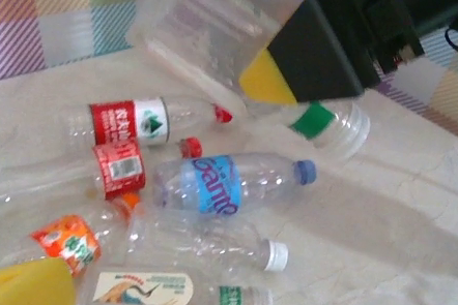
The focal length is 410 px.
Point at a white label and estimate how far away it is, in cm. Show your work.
Pixel: (125, 288)
Opposite edges: (96, 284), (192, 291)
Size in pixels = sqrt((192 - 96)^2 + (291 - 284)^2) = 96 px
True size ≈ 7.7 cm
Depth = focal length * true size / size in pixels = 410 * 7.7 / 96 = 32.9 cm
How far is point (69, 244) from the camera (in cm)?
35.8
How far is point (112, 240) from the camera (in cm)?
39.8
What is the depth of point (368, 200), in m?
0.555
